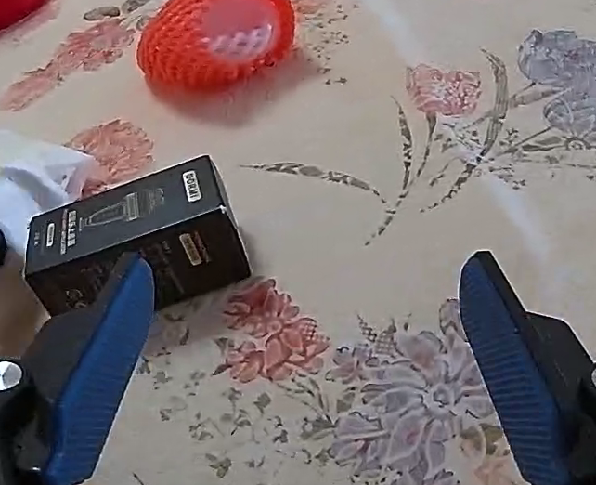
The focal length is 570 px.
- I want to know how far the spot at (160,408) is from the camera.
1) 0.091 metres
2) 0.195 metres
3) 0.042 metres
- 2
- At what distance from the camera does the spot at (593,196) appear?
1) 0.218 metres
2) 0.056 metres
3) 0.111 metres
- 1
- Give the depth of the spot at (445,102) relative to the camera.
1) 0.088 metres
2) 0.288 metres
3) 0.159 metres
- 2
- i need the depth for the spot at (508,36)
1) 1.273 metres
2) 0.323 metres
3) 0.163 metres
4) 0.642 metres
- 2
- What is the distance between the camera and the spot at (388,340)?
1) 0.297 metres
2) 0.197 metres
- 2
